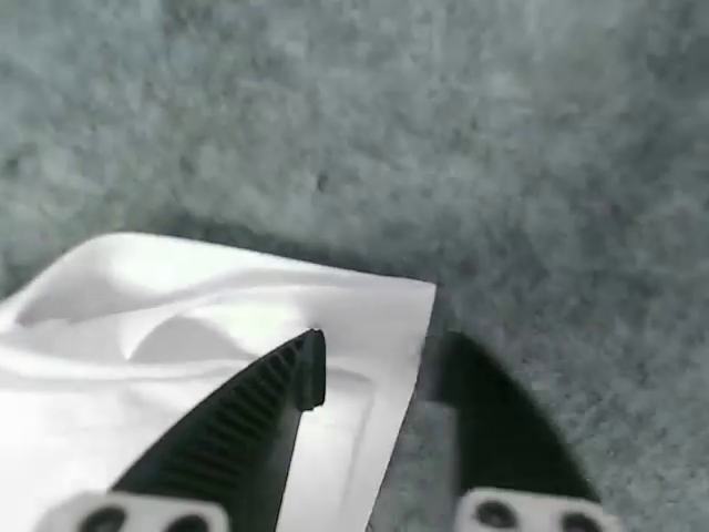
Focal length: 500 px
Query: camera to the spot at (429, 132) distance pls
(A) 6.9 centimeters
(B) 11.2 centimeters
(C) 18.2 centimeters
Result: B
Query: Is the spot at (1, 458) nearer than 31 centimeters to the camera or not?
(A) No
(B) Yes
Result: B
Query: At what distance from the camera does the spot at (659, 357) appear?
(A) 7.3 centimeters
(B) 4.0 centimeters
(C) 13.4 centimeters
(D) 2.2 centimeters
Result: C
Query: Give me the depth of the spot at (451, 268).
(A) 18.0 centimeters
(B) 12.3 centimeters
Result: B
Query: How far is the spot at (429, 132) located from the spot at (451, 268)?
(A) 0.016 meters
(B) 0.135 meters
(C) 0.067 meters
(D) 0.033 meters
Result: D
